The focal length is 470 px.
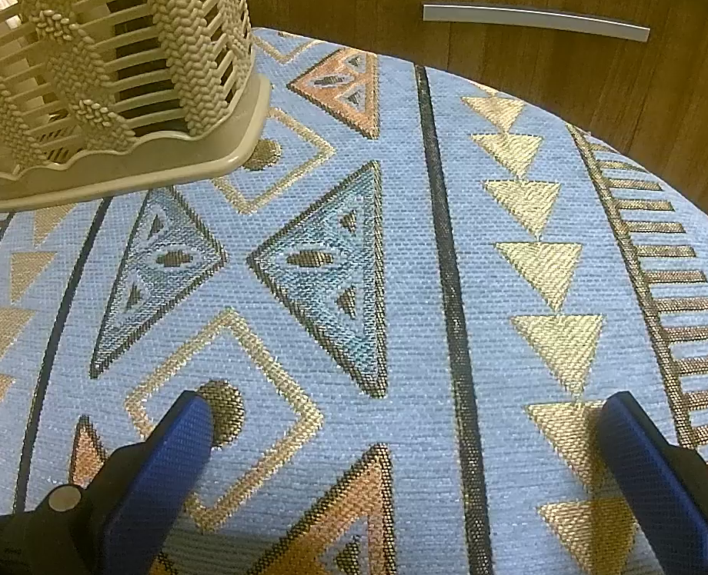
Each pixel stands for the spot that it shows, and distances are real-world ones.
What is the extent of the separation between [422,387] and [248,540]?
7.3 centimetres

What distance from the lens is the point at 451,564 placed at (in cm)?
11.7

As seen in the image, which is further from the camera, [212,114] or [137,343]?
[212,114]

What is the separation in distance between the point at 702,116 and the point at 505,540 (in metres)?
0.396

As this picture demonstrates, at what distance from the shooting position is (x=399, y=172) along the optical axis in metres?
0.205

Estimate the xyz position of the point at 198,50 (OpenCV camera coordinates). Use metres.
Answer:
(-0.064, -0.091, 0.165)

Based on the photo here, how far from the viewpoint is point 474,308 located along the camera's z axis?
16.5 cm

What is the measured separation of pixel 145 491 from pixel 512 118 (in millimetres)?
222

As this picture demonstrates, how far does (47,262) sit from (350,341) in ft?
0.505

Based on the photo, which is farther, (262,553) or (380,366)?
(380,366)

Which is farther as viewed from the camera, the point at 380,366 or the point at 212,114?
the point at 212,114

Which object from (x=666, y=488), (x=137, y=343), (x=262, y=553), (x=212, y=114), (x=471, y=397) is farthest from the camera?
(x=212, y=114)

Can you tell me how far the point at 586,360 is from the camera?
5.86 inches

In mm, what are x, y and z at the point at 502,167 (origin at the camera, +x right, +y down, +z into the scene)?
(66, -54, 203)

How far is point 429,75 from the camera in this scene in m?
0.246

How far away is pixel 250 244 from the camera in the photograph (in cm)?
18.9

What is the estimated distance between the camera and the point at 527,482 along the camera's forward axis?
129mm

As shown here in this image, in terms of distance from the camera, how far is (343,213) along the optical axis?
0.194 m

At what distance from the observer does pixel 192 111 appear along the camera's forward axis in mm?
184

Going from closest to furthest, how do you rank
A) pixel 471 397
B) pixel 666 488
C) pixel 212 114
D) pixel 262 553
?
1. pixel 666 488
2. pixel 262 553
3. pixel 471 397
4. pixel 212 114

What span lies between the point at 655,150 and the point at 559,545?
38.2 centimetres

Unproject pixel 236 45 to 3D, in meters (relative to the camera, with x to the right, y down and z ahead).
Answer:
(-0.056, -0.106, 0.191)
